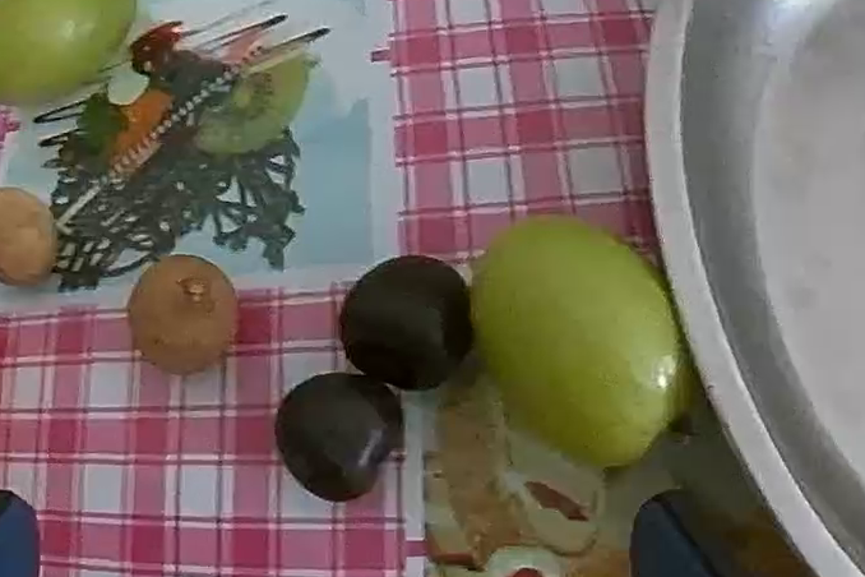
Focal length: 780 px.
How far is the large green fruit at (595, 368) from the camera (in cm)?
14.5
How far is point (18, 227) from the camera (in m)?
0.19
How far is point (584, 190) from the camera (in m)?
0.18
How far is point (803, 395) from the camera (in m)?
0.15
